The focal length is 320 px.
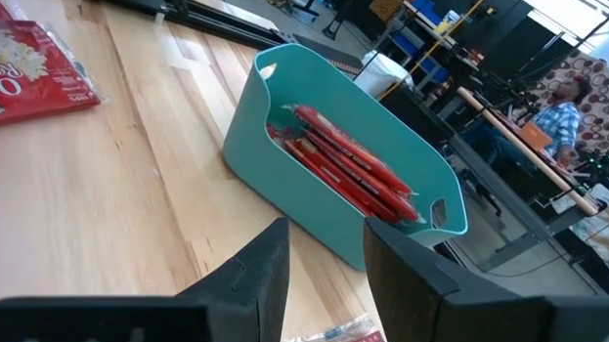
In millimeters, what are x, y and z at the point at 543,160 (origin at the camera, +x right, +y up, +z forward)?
(1737, 75, 2292)

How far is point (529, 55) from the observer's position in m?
2.758

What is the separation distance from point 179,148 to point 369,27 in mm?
5610

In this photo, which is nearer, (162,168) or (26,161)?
(26,161)

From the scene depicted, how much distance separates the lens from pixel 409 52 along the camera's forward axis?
3.158 meters

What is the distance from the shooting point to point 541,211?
2.371 m

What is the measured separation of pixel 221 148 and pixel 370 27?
219.00 inches

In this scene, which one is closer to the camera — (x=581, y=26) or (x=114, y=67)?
(x=114, y=67)

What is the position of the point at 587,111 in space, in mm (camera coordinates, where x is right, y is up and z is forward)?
(2481, 518, 2773)

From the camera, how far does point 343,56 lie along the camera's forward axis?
4.226 metres

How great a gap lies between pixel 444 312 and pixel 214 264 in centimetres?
23.9

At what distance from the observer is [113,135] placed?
0.298 metres

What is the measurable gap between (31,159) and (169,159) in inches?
4.26

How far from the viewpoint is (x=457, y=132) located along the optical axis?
2636 mm

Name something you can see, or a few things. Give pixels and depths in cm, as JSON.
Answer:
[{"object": "basket", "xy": [312, 192], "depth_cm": 31.7}, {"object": "person", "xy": [566, 95], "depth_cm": 283.8}]

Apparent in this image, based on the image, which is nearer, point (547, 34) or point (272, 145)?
point (272, 145)

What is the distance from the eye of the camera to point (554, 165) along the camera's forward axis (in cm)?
225.4

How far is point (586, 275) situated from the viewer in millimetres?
3139
